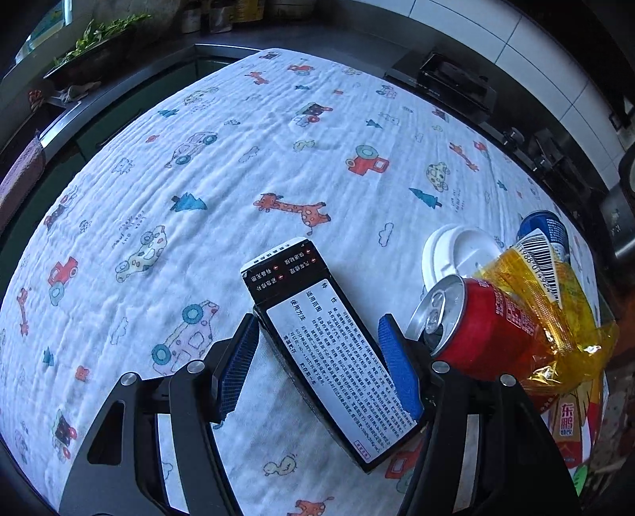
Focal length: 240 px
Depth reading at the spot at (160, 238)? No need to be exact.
~139 mm

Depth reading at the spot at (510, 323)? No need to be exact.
~82 mm

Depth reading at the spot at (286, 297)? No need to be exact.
~121 mm

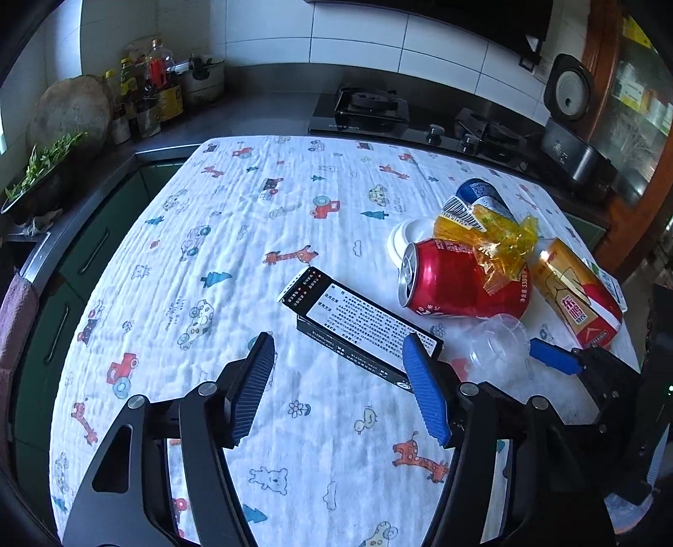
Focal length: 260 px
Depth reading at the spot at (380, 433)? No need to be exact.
~154 mm

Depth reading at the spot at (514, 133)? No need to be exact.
~641 mm

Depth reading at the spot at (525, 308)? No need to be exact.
~173 mm

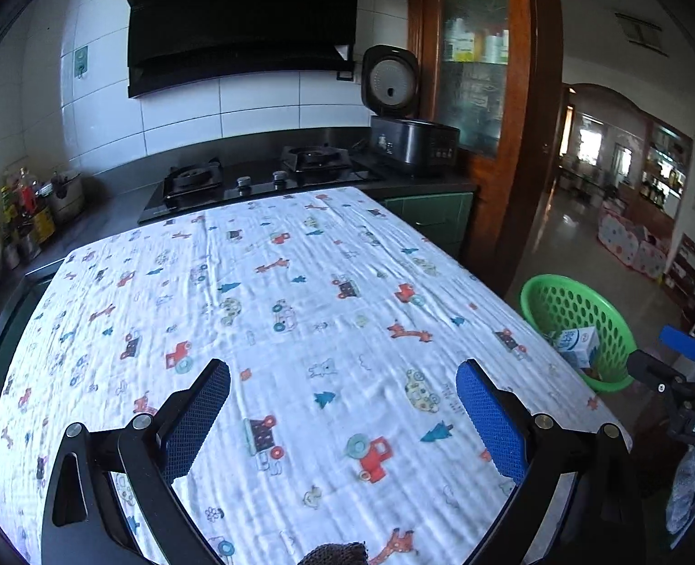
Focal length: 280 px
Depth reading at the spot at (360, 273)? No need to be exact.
~390 mm

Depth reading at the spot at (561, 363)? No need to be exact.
~256 mm

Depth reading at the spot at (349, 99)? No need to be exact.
~1043 mm

